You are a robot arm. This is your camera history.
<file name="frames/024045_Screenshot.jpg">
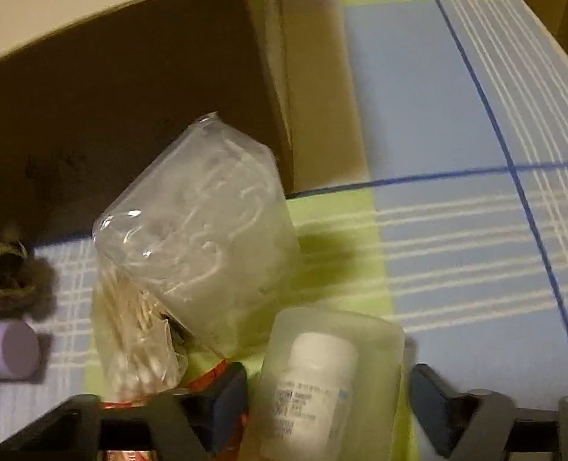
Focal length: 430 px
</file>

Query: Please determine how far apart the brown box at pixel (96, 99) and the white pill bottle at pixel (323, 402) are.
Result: about 0.13 m
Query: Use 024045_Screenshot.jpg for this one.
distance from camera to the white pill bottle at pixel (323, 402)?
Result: about 0.13 m
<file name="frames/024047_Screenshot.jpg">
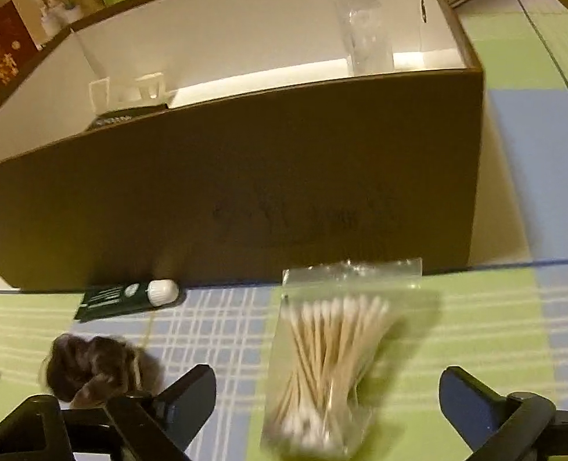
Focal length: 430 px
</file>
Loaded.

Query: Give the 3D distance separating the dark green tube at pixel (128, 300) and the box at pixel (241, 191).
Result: about 0.12 m
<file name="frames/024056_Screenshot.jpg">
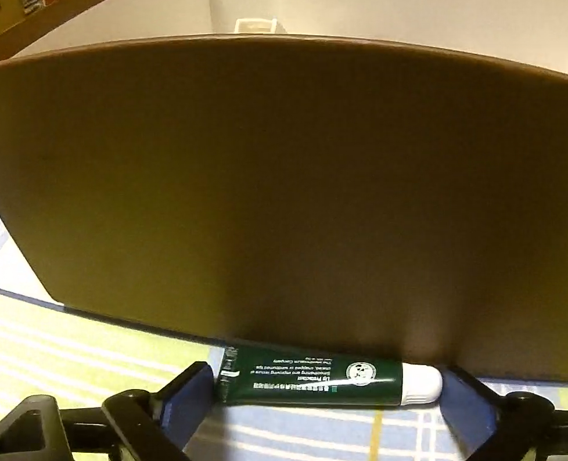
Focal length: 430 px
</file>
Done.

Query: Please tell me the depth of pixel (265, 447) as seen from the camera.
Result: about 0.13 m
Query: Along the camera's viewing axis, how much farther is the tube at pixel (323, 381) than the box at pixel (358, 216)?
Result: about 0.04 m
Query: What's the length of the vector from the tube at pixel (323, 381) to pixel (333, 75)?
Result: about 0.10 m
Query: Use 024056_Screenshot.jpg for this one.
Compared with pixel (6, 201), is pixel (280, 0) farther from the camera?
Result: yep
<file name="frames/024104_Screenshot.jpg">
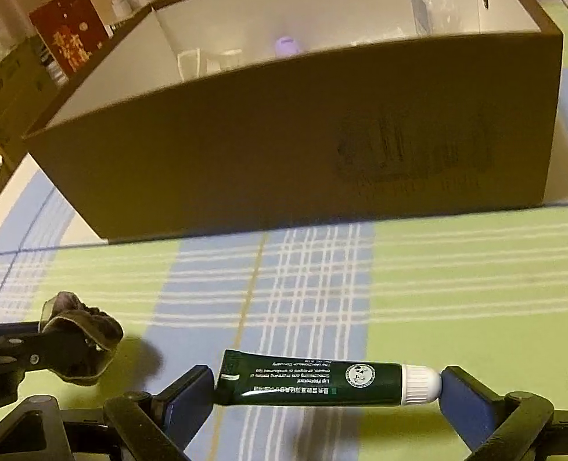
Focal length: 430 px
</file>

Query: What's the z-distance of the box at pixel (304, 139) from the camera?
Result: about 0.23 m
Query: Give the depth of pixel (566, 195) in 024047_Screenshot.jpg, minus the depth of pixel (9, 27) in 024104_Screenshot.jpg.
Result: -1.25 m
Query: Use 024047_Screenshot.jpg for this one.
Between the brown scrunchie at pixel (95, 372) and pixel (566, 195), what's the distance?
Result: about 0.29 m
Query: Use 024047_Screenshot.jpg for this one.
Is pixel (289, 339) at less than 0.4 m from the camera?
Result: yep
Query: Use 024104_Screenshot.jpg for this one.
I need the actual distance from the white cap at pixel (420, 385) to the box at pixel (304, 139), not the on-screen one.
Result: about 0.15 m
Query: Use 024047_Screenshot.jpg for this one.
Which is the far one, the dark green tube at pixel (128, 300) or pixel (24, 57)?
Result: pixel (24, 57)
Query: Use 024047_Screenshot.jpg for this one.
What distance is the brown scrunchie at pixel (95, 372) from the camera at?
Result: about 0.20 m
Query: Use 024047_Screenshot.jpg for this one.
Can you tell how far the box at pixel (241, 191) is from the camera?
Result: about 0.19 m
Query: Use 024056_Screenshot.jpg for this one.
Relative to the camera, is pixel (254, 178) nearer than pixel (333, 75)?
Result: nope
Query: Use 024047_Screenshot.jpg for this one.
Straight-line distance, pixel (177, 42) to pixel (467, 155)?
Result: about 0.33 m
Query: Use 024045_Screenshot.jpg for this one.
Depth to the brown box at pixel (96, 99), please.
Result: about 0.15 m
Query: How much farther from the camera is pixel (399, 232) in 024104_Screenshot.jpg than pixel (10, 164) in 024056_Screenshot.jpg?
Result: 0.14 m
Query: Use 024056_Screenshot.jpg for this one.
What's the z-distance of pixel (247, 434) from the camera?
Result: about 0.14 m
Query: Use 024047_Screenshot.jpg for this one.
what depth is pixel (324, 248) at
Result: about 0.21 m
